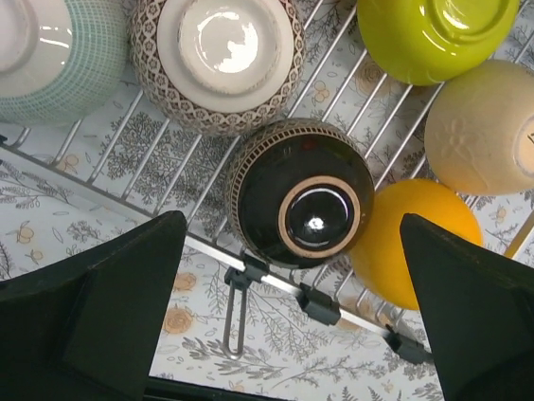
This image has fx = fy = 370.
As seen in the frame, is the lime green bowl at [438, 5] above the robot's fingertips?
yes
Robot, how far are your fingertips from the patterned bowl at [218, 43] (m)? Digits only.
0.104
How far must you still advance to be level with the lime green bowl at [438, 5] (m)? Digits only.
0.141
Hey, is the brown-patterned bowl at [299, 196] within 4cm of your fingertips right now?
no
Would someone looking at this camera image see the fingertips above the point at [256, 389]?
yes
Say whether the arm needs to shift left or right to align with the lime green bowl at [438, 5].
right
